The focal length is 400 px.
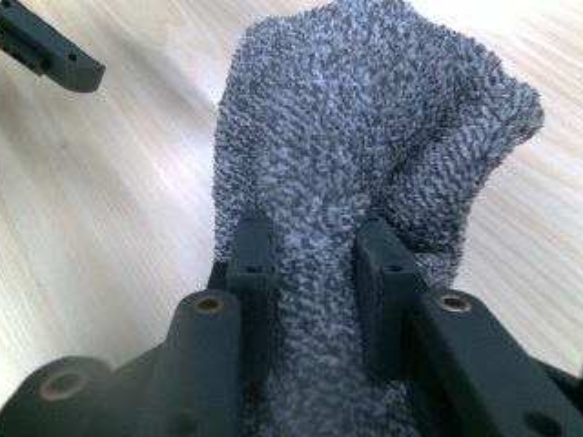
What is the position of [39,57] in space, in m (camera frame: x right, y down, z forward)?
(-0.100, -0.064, 0.151)

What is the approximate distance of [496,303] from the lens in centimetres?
18.7

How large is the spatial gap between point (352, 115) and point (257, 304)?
0.168 feet

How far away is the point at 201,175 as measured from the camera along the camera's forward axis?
0.22 metres

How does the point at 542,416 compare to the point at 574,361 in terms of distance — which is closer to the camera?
the point at 542,416

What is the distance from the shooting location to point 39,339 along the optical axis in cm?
18.0

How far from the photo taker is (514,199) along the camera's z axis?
21.0cm

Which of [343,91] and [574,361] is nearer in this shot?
[343,91]

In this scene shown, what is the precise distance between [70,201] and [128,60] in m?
0.10

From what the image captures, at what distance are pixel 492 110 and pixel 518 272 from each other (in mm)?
127

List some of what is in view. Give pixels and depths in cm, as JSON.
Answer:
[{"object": "grey cloth", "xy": [363, 137], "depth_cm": 9.4}]

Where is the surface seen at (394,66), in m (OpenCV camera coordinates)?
(0.024, -0.036, 0.093)

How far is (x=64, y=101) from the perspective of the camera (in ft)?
0.80

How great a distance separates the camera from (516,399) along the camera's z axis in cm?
4.8

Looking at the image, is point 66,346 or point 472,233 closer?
point 66,346

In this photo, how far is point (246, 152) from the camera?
11.0 cm

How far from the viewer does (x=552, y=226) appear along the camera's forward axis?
20.3 centimetres
